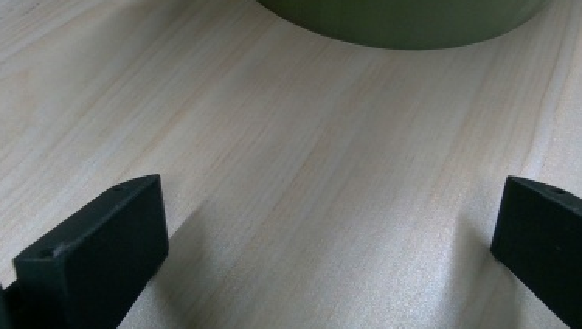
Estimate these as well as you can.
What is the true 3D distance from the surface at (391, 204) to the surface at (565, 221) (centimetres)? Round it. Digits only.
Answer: 4
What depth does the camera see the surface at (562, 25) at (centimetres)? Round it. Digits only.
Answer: 13
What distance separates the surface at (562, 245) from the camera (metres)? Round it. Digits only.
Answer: 0.07
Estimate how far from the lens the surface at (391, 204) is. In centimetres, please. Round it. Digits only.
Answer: 10
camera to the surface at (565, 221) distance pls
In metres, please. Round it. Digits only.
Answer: 0.06
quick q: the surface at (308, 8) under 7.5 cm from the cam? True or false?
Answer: false
